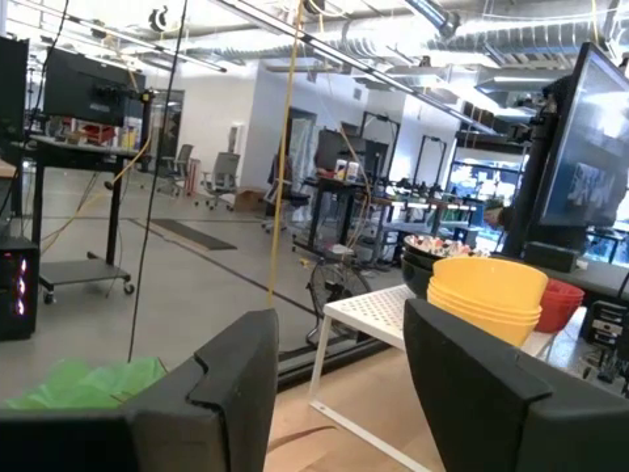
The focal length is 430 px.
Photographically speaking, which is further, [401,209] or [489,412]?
[401,209]

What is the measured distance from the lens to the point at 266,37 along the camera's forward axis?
5144 millimetres

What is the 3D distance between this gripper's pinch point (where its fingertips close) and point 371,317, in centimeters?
40.8

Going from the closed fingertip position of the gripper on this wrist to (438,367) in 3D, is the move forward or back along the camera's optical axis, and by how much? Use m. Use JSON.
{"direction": "back", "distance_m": 0.024}

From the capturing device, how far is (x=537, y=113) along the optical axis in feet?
3.634

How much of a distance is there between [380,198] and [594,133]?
3.409 metres

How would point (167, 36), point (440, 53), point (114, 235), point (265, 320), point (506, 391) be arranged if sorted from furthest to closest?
point (167, 36) > point (440, 53) > point (114, 235) > point (265, 320) > point (506, 391)

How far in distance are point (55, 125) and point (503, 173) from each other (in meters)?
4.133

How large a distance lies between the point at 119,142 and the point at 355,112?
10.396ft

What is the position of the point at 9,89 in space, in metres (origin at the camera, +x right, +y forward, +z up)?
(-2.018, 2.720, 0.968)

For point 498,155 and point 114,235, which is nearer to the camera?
point 114,235

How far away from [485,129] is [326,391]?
4.774 meters

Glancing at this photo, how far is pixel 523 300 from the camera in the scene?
43.7cm

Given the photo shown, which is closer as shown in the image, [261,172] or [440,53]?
[440,53]

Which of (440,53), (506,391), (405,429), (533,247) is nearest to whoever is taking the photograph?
(506,391)

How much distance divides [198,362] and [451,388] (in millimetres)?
47

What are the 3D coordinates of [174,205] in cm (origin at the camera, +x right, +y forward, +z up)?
(-175.2, 526.6, 38.4)

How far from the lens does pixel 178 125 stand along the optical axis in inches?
217.04

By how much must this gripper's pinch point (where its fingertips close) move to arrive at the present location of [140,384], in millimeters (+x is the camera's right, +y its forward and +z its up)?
(-105, 126, -64)

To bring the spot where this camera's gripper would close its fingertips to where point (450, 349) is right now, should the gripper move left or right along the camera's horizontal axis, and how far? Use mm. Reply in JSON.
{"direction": "right", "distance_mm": 20}

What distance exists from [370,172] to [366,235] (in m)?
0.706

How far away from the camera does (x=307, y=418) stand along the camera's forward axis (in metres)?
0.515

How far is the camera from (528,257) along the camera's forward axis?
1133 millimetres

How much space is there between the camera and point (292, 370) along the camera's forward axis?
592 millimetres

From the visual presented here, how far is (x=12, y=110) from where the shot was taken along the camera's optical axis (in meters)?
2.729

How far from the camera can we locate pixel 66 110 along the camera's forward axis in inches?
91.24

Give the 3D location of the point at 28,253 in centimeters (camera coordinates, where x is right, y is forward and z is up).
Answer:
(-141.6, 202.9, -8.8)
